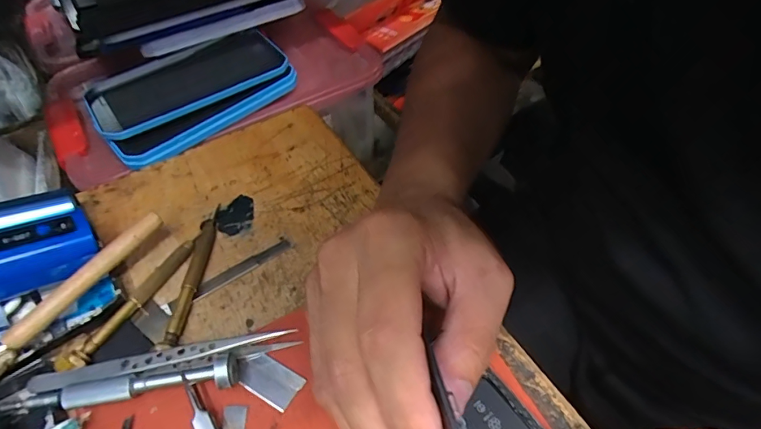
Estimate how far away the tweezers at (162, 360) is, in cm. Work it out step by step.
Edge pixels: (26, 386), (297, 330)
Physical size parallel to the image plane ≈ 14.2 cm
Size in pixels = √((297 - 26)² + (386 - 330)²) = 277 px
Focal length ≈ 450 px
Distance from the camera = focal length · physical size / size in pixels = 450 · 14.2 / 277 = 23.1 cm
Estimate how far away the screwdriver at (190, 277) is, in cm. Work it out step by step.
Edge pixels: (219, 204), (166, 348)
Physical size parallel to the image plane ≈ 9.4 cm
Size in pixels = √((219 - 166)² + (348 - 204)²) = 153 px
Distance from the camera = focal length · physical size / size in pixels = 450 · 9.4 / 153 = 27.6 cm
